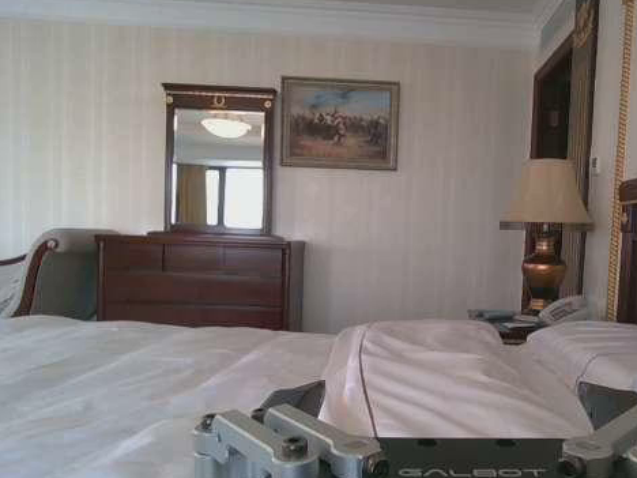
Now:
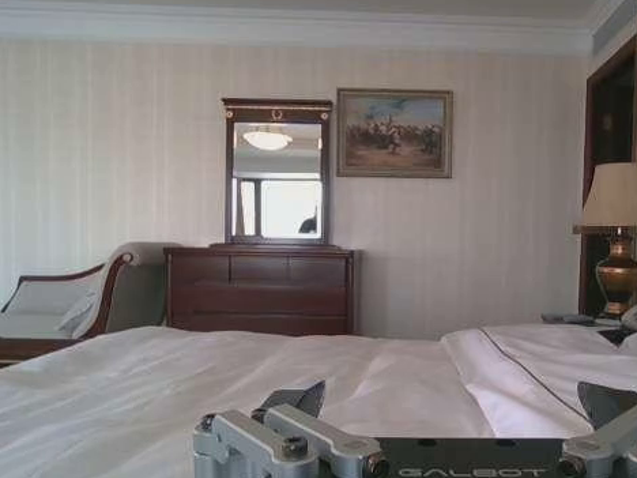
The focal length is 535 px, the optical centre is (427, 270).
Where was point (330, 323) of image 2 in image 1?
[265, 315]
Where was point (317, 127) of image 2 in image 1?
[261, 115]
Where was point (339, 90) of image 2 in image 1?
[284, 78]
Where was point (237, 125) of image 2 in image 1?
[179, 111]
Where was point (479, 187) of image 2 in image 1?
[425, 180]
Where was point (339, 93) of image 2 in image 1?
[284, 81]
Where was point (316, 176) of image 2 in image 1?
[260, 165]
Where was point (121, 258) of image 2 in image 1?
[45, 244]
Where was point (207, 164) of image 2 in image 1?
[147, 150]
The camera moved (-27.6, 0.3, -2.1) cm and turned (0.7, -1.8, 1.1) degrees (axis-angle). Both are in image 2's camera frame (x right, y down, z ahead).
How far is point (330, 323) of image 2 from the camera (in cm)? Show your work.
In image 1: (265, 315)
Lens distortion: small
Without the rotation = (265, 315) rotated by (-0.7, 1.8, -1.1) degrees = (284, 324)
Disparity in x = 284 - 330 = -46 px
Pixels from centre = 284 - 427 = -143 px
Depth = (focal length * move right - pixels from centre * move ahead) / disparity = (535 * (-27.6) - (-143) * (-2.1)) / (-46) = (-14766 - 300.3) / (-46) = -15066.3 / (-46) = 327.5 cm
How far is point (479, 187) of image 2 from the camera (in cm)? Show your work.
In image 1: (425, 180)
Lens distortion: small
Without the rotation = (425, 180) rotated by (-0.7, 1.8, -1.1) degrees = (440, 187)
Disparity in x = 440 - 479 = -39 px
Pixels from centre = 440 - 427 = 13 px
Depth = (focal length * move right - pixels from centre * move ahead) / disparity = (535 * (-27.6) - 13 * (-2.1)) / (-39) = (-14766 - (-27.3)) / (-39) = -14738.7 / (-39) = 377.9 cm
